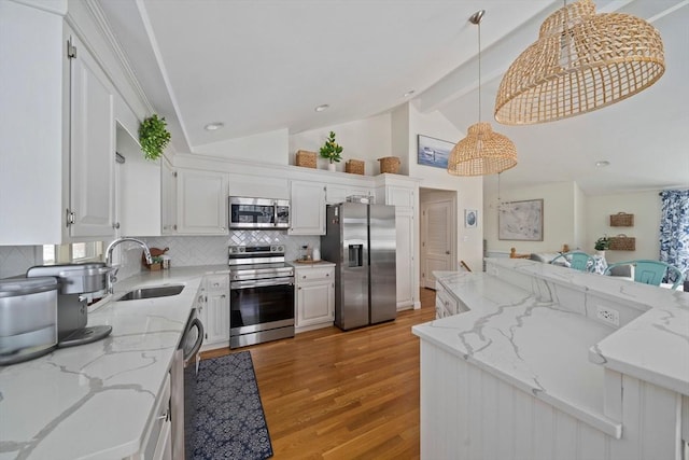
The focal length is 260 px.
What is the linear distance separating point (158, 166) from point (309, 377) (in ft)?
7.68

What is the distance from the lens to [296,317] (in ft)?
10.9

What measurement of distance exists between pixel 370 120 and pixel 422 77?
1718 millimetres

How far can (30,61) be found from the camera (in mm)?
877

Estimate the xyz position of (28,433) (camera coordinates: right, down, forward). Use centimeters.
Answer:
(-72, 46, 58)

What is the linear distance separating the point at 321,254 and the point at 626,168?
5.90 metres

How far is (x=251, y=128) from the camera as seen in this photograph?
9.95 feet

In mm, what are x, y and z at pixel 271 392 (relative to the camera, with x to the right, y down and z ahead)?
(-612, 1370, 2168)

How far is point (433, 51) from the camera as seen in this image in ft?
7.84

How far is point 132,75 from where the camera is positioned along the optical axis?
1.55m

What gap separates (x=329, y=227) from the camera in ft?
12.1

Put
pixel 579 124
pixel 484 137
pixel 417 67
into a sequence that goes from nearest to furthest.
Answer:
pixel 484 137
pixel 417 67
pixel 579 124

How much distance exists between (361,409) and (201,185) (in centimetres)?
282

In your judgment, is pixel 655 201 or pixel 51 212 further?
pixel 655 201

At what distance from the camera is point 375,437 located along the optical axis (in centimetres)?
170

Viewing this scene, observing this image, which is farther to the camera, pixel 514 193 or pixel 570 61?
pixel 514 193

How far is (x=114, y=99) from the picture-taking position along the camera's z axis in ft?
4.43

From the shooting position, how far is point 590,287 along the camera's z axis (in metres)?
1.36

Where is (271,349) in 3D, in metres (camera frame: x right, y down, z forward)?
(-0.83, 1.36, 2.93)

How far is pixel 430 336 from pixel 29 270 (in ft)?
5.19

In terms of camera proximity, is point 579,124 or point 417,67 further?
point 579,124

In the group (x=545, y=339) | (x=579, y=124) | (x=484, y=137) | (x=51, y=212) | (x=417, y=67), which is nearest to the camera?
(x=51, y=212)

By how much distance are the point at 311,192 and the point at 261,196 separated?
2.35 ft
